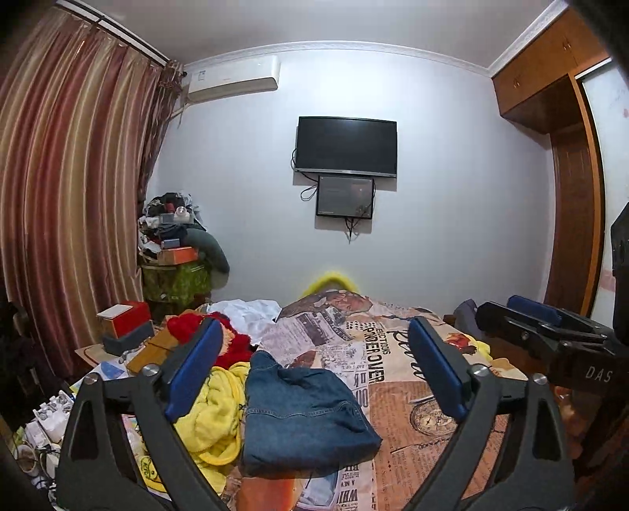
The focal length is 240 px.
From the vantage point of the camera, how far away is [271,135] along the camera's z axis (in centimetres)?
172.5

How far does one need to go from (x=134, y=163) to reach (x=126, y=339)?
1.39 m

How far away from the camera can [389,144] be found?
1575 millimetres

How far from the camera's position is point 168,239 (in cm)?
146.7

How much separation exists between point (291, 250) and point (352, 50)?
1.84 metres

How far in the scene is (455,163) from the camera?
158.5 cm

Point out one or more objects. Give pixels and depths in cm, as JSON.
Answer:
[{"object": "folded blue denim garment", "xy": [302, 416], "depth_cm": 39.6}, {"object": "yellow fleece", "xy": [212, 416], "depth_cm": 36.3}, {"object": "wall TV", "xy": [346, 147], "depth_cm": 161.2}, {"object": "newspaper-print cover", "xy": [392, 365], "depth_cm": 59.7}]

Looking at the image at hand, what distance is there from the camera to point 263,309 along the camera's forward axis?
1156 mm

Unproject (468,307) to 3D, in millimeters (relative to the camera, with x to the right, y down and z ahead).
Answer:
(1201, 426, 1583)

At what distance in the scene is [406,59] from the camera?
149.0cm

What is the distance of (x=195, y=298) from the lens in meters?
1.65

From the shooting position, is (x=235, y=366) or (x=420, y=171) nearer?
(x=235, y=366)

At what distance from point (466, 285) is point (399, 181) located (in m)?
1.02

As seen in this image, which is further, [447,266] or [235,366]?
[447,266]

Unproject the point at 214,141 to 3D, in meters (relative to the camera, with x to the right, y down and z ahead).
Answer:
(-0.859, -0.952, 1.780)

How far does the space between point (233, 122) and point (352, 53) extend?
3.948 ft

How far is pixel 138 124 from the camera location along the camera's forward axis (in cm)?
137.3

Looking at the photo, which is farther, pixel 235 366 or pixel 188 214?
pixel 188 214
